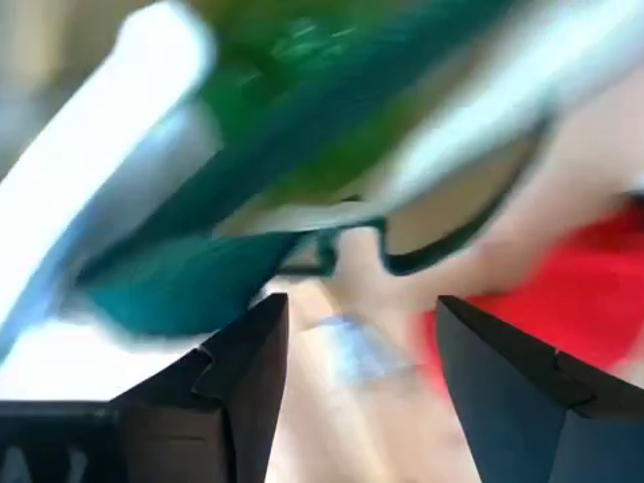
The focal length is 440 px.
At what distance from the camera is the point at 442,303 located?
0.333 feet

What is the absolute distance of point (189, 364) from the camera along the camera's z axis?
0.070 metres

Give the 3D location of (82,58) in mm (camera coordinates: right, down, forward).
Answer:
(-127, -97, 229)

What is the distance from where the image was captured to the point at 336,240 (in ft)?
0.792

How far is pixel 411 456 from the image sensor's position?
0.292 metres

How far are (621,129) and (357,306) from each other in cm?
15.6

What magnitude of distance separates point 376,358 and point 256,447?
0.197 meters

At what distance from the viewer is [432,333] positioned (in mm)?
251

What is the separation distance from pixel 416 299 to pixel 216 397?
197 mm

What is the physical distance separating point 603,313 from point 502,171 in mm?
78

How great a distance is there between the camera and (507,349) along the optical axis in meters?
0.075

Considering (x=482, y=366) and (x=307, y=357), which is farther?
(x=307, y=357)

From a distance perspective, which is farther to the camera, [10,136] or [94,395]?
[94,395]

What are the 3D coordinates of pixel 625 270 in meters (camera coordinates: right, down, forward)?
(0.131, 0.012, 0.185)

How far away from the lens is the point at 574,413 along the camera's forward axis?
0.056 m

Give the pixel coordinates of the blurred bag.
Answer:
(291, 148)

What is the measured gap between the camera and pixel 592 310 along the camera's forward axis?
18.9cm

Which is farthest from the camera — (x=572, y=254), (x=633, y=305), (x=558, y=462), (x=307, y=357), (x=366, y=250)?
(x=307, y=357)
